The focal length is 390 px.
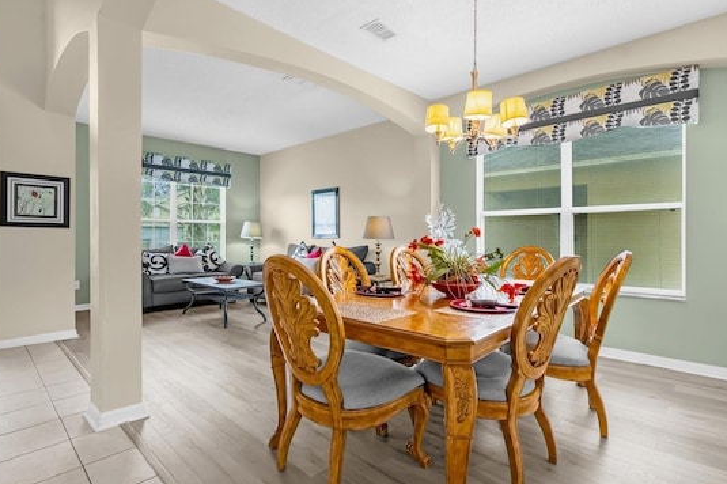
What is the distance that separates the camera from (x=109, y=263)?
2135 millimetres

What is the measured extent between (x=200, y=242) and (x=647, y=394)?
21.6ft

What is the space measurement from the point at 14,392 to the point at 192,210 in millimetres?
4621

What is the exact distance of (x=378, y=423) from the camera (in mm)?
1526

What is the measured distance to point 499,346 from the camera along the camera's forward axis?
5.07 feet

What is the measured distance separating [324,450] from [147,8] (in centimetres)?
261

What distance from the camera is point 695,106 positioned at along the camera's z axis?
3.11m

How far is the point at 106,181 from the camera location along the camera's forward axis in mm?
2134

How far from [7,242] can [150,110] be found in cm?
234

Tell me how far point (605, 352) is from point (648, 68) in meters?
2.44

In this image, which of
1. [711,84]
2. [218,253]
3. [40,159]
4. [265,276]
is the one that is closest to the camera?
[265,276]

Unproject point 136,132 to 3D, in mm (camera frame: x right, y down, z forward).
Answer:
(-1353, -651, 2256)

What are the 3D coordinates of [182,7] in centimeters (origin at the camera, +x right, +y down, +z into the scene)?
(-120, -156, 253)

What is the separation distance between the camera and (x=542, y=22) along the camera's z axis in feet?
9.81

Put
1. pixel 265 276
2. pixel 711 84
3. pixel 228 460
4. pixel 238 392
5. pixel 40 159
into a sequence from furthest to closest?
pixel 40 159 > pixel 711 84 > pixel 238 392 > pixel 228 460 > pixel 265 276

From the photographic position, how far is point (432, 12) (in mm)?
2840

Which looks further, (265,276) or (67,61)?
(67,61)

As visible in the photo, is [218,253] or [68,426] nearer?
[68,426]

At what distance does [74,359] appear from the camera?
3259mm

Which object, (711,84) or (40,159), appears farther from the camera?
(40,159)

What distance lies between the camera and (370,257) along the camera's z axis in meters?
5.72

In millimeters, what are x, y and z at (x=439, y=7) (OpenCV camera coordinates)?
(533, -1661, 2775)

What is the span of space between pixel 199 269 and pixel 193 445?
4.46 metres
